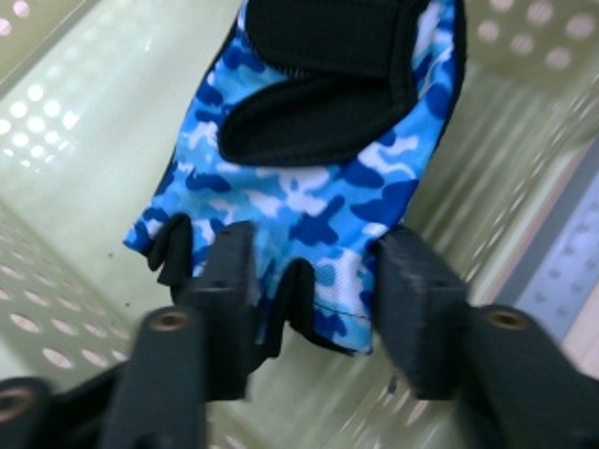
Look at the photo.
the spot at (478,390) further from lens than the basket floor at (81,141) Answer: No.
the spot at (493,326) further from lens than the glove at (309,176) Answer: No.
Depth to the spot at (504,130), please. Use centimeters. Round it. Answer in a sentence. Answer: In this image, the depth of the spot at (504,130) is roughly 19 cm.
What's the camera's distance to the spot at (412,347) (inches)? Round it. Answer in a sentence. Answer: Along the camera's viewing axis, the spot at (412,347) is 3 in out.
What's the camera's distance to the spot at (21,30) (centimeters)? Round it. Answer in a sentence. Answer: In this image, the depth of the spot at (21,30) is roughly 23 cm.
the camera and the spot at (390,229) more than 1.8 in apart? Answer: Yes.
